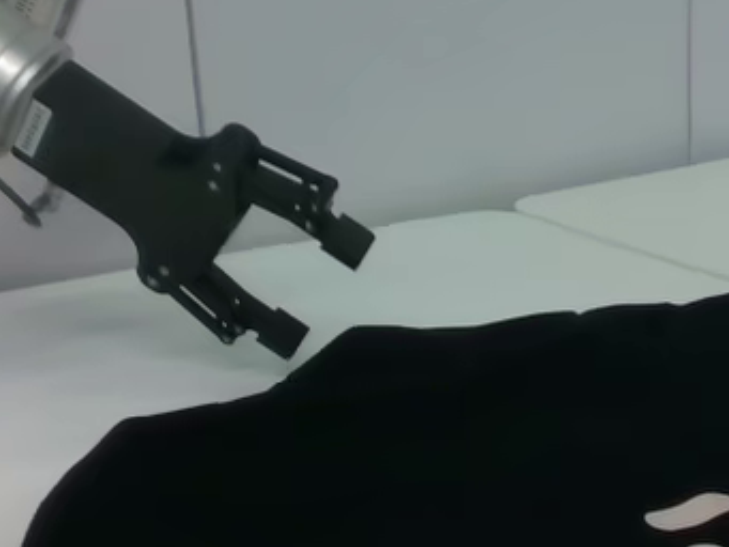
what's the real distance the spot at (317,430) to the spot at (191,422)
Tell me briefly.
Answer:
It's about 5.3 centimetres.
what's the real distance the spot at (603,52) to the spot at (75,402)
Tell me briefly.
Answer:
It's about 51.2 centimetres.
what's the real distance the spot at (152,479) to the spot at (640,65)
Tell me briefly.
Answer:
It's about 60.5 centimetres.
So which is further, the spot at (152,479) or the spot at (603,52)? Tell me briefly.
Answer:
The spot at (603,52) is deeper.
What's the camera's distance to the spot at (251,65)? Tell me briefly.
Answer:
Depth: 82.8 centimetres.
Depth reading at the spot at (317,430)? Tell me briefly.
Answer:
That's 51.7 centimetres.
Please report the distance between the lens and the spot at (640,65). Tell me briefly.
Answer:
96.4 centimetres.
